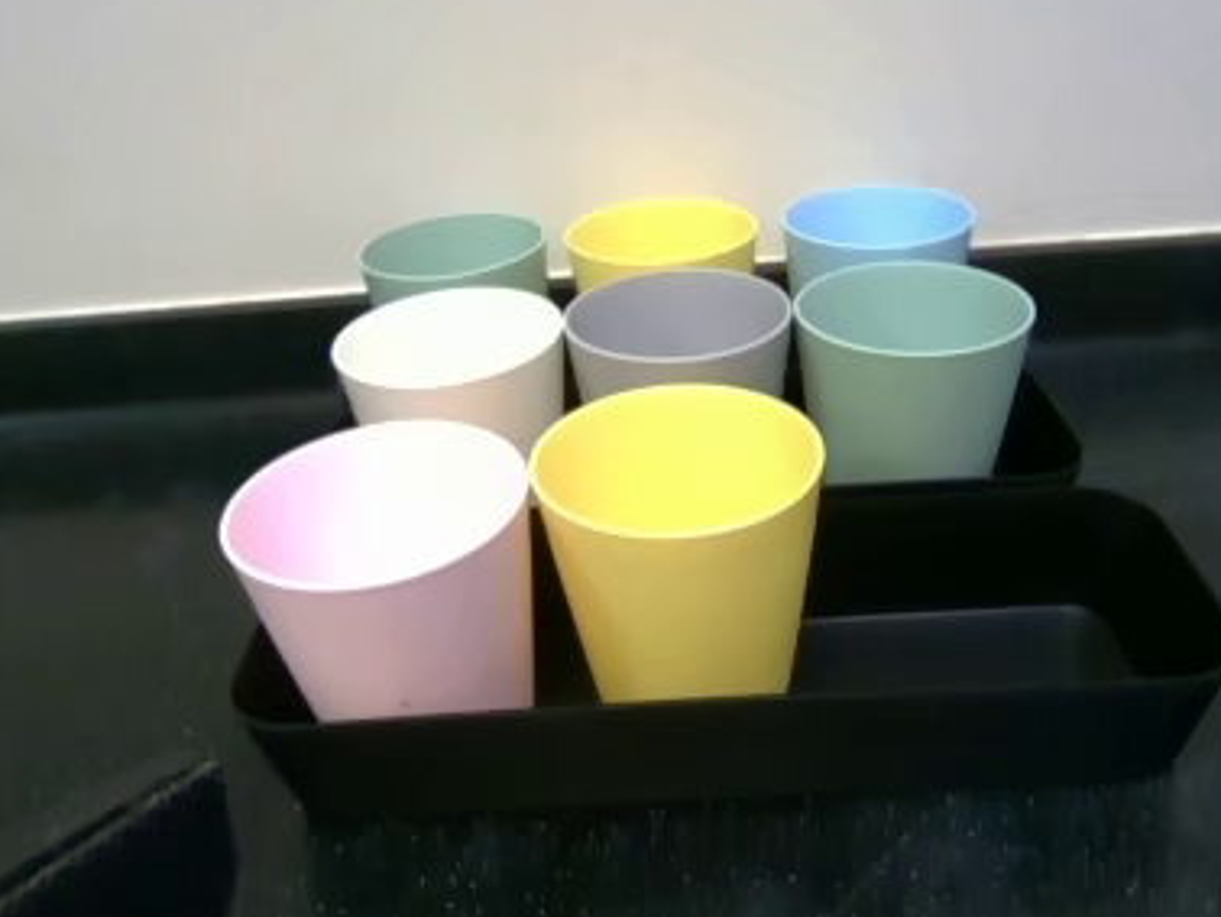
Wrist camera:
Question: Does nudging the yellow cup at pixel [678, 468] on its right side, as the camera sees it, move it farther or closer, relative to the pink cup at pixel [377, 533]?
Options: farther | closer
Answer: closer

Question: Tapping the pink cup at pixel [377, 533] on its left edge sends it which way, toward the centre or away from the centre of the image?
Options: away from the centre | toward the centre
Answer: toward the centre

